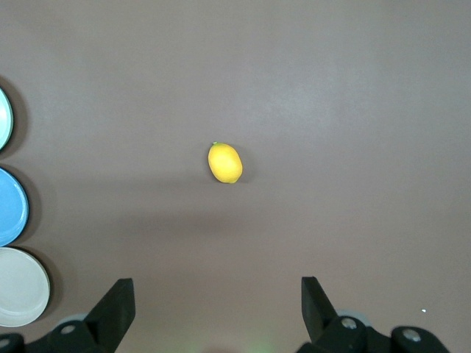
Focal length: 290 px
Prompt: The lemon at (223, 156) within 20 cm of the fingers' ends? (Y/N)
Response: N

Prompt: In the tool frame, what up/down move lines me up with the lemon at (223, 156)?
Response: up: 5.6 cm

